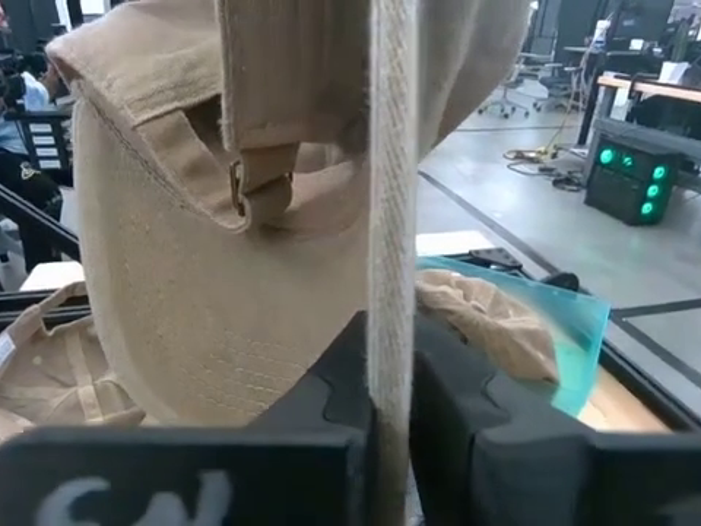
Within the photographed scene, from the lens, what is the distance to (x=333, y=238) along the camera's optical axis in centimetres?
16.5

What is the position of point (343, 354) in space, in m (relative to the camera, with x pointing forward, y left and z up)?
(0.082, 0.001, -0.016)

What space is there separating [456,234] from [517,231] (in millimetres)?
2376

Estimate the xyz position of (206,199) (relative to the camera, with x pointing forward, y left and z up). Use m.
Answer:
(0.155, 0.048, 0.021)

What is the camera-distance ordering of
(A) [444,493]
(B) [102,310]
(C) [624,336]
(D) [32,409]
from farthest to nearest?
(C) [624,336]
(D) [32,409]
(B) [102,310]
(A) [444,493]

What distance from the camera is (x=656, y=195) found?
10.280 ft

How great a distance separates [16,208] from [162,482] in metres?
0.61

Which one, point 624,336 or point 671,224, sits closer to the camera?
point 624,336

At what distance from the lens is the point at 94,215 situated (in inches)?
6.32

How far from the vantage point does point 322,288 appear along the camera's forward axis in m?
0.16

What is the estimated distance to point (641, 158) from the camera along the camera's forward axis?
3.13 m

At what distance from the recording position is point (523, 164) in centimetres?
442.2

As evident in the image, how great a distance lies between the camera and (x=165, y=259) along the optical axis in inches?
6.45

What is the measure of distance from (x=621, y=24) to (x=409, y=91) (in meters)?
4.52

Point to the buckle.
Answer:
(259, 187)

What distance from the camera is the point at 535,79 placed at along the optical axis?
528.2 cm

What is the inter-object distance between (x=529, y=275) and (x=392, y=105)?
69.5cm

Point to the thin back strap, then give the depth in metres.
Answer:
[393, 192], 0.072 metres
